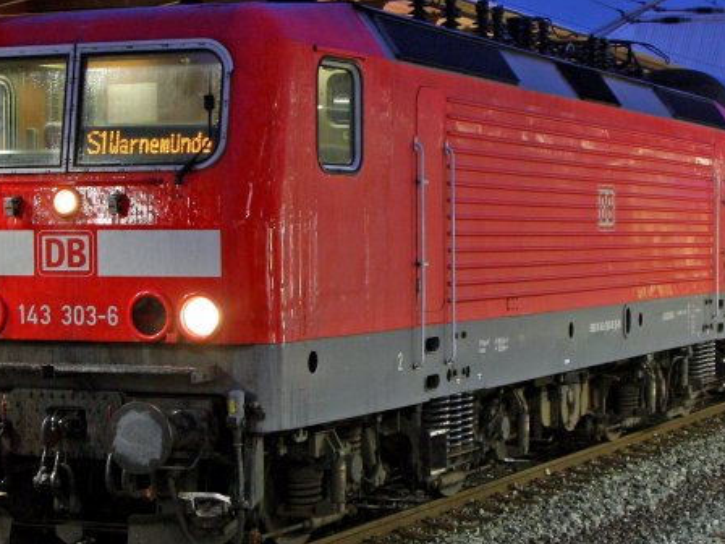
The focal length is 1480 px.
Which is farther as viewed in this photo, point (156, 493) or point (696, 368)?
point (696, 368)

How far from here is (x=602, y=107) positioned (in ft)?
40.4

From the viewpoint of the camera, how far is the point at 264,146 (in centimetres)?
810

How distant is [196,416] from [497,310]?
3.26 m

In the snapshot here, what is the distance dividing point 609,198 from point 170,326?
5358 millimetres

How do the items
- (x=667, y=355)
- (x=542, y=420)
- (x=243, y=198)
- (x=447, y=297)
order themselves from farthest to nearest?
(x=667, y=355) > (x=542, y=420) > (x=447, y=297) > (x=243, y=198)

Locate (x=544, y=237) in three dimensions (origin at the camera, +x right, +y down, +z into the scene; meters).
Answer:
(1.40, -0.27, 11.31)

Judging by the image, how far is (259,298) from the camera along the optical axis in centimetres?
803

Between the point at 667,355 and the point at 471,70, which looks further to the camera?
the point at 667,355

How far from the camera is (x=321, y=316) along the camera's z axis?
8465 mm

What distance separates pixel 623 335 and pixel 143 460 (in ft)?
20.3

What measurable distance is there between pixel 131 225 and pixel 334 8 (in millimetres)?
1785

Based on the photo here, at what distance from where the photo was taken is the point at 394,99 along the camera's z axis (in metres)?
9.18

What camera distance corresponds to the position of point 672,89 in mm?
14478

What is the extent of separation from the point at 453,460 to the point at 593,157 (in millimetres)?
3084

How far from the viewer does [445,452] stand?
10.2 m

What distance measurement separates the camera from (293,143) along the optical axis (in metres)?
8.22

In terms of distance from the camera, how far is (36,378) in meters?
8.53

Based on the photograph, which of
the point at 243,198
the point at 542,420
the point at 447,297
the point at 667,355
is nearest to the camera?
the point at 243,198

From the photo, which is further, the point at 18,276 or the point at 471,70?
the point at 471,70

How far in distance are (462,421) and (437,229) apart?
149cm

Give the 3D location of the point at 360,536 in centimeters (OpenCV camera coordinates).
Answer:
(-1, 174, 977)

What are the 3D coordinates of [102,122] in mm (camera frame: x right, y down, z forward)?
(-1476, -854, 8534)
